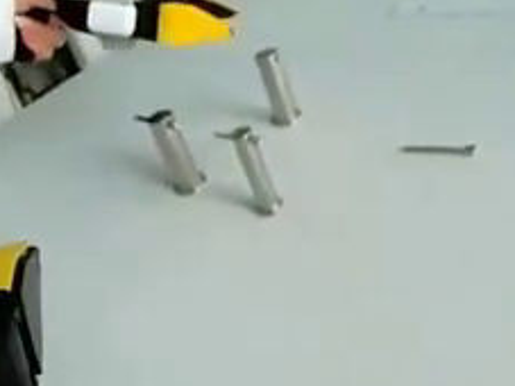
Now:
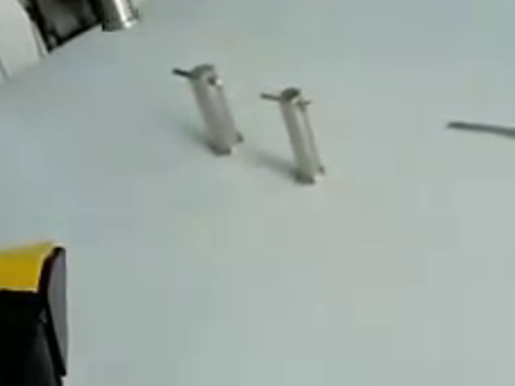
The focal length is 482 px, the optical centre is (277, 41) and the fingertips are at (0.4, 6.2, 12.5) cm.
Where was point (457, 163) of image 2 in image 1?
[415, 187]
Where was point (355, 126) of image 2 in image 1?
[313, 159]
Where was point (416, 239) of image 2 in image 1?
[374, 261]
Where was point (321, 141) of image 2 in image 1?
[274, 174]
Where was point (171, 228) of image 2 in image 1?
[139, 265]
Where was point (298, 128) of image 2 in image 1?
[252, 163]
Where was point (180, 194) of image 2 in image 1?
[146, 234]
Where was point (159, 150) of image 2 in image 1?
[126, 194]
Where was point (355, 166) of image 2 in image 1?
[314, 198]
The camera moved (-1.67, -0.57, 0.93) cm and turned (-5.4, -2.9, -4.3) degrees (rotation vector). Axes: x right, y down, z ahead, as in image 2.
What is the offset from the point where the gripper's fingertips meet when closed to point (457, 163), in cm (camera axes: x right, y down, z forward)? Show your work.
Same point in image 1: (415, 187)
Lens distortion: too large to triangulate
Depth: about 27.4 cm
Right of the camera: about 11.0 cm
Down from the camera: about 7.5 cm
From the fingertips = (right, down, depth) - fingertips = (11.0, 7.5, 27.4) - (0.4, 6.2, 12.5) = (10.6, 1.3, 14.9) cm
Would the fingertips close on that exact spot? no
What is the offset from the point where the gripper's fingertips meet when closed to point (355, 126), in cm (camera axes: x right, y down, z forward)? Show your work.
Same point in image 1: (313, 159)
Lens distortion: small
With the camera's turn undone = (313, 159) rotated by (5.4, 2.9, 4.3) degrees = (330, 115)
Parallax in x = 330 - 355 = -25 px
Pixels from centre = 330 - 277 = 53 px
Depth = (focal length * move right - pixels from centre * move ahead) / parallax = (482 * (-1.67) - 53 * 0.93) / (-25) = (-804.94 - 49.29) / (-25) = -854.23 / (-25) = 34.2 cm
Right of the camera = (x - centre x) * depth / focal length = (355 - 277) * 34.2 / 482 = 5.5 cm
Down from the camera = (y - centre y) * depth / focal length = (126 - 41) * 34.2 / 482 = 6.0 cm
From the fingertips = (right, down, depth) - fingertips = (5.5, 6.0, 34.2) - (0.4, 6.2, 12.5) = (5.1, -0.2, 21.7) cm
Would the fingertips close on that exact spot? no
